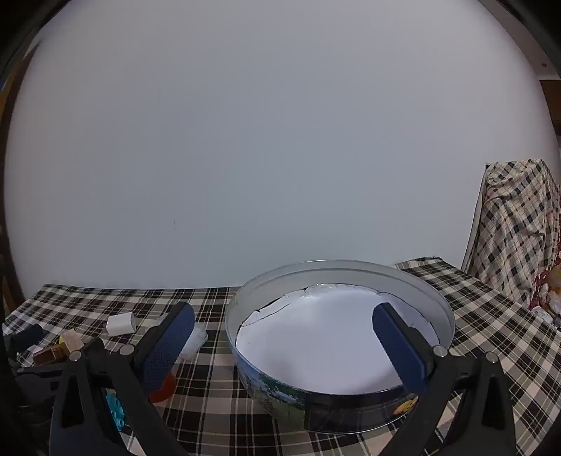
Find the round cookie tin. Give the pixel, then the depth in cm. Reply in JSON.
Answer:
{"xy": [337, 396], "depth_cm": 11.3}

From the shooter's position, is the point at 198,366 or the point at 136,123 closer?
the point at 198,366

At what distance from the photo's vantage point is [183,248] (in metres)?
0.389

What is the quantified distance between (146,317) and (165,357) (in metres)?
0.301

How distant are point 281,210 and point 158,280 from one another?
0.293 m

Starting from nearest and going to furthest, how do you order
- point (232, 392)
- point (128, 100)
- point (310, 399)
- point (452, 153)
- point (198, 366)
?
1. point (310, 399)
2. point (232, 392)
3. point (198, 366)
4. point (128, 100)
5. point (452, 153)

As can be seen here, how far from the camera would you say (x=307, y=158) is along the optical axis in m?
0.373

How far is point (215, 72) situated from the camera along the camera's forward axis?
0.979 feet

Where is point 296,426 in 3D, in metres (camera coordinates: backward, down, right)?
(-0.141, 0.166, 0.012)

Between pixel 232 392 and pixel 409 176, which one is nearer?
pixel 232 392

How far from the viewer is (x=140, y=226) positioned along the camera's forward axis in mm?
365

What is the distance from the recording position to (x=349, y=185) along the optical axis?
0.399 meters

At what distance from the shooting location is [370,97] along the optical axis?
1.136 ft

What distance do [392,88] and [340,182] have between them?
0.881ft

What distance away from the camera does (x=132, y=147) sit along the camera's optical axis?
0.321m

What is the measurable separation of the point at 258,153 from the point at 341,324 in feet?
1.027

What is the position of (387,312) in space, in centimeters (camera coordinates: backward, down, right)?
(-9.0, 3.3, 5.0)

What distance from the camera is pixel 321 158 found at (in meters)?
0.377

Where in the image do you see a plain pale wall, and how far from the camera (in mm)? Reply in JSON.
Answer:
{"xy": [281, 140], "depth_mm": 359}
